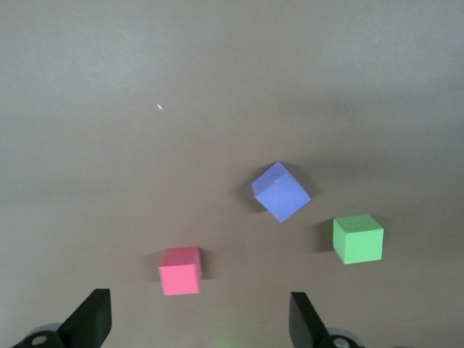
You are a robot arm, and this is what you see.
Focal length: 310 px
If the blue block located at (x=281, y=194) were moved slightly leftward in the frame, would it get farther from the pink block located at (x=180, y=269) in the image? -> no
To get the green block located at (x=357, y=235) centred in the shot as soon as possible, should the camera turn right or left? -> right
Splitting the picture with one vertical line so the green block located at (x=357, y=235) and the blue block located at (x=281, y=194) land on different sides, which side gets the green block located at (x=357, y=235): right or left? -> right
